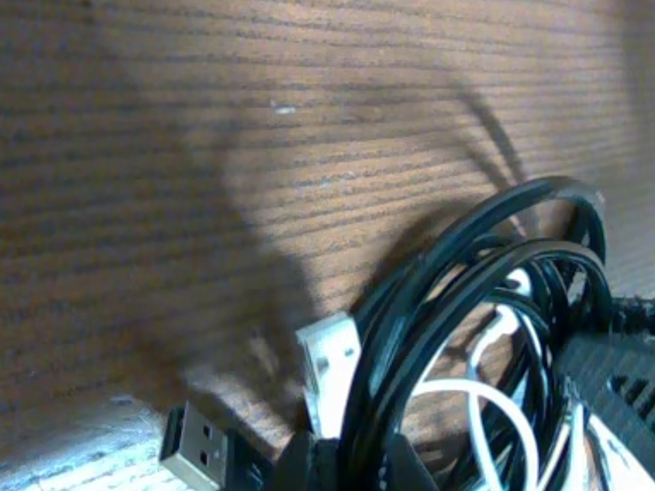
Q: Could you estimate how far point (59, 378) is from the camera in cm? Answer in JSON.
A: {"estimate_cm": 9.4}
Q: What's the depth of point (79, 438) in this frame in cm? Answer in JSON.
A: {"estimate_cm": 9.7}
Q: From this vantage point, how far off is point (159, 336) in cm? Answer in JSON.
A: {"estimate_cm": 10.4}
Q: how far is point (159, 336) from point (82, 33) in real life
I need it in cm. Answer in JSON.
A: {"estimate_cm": 5.3}
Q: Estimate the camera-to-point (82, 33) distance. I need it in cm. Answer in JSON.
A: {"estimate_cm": 9.0}
